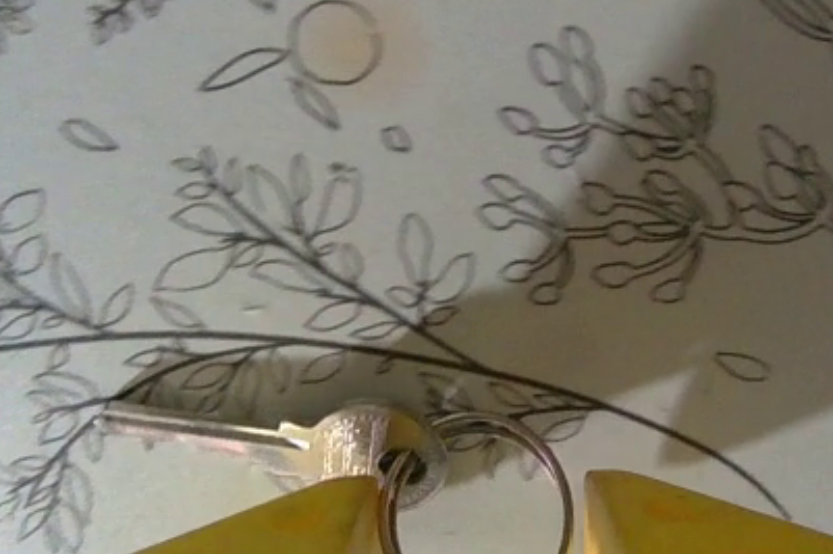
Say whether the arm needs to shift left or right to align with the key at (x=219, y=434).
Left.
